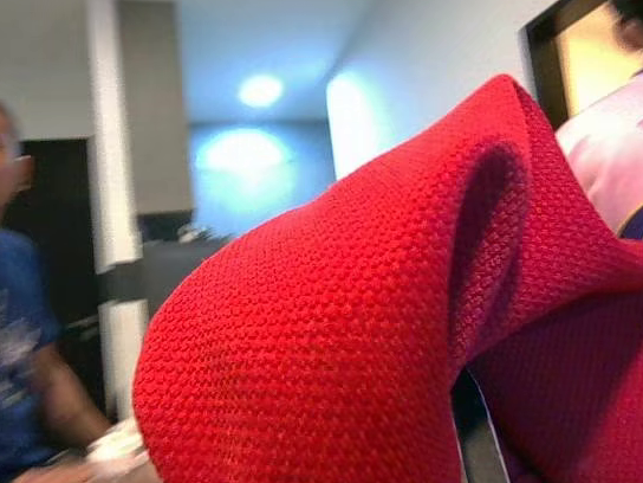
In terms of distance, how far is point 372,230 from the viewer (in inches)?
2.46

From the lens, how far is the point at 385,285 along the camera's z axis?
58 mm

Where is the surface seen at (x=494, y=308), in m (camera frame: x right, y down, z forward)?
(0.025, 0.010, 0.069)

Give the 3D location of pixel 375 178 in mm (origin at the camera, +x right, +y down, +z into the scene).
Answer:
(8, -9, 70)

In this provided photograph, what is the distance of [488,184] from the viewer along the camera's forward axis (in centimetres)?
6.3

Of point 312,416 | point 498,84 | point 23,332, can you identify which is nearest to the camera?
point 312,416

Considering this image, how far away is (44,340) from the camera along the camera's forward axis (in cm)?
96.9

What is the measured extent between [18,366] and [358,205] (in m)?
1.030

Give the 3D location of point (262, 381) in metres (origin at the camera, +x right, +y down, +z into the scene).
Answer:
(-0.007, 0.017, 0.060)

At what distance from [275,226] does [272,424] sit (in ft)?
0.096

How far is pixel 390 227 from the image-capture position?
61mm

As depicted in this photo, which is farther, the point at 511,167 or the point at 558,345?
the point at 558,345

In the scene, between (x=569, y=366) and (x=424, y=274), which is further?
(x=569, y=366)

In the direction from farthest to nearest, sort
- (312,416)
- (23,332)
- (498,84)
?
(23,332) > (498,84) > (312,416)

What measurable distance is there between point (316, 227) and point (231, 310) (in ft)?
0.053

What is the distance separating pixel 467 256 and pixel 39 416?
1148mm

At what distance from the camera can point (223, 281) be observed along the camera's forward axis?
0.069 meters

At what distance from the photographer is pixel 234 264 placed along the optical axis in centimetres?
7.1

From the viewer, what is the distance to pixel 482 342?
71 mm

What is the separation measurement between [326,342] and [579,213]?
44 millimetres

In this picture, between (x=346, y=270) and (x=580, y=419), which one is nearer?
(x=346, y=270)

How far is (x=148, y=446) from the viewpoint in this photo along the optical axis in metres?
0.068

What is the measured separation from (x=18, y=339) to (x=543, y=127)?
1037 millimetres
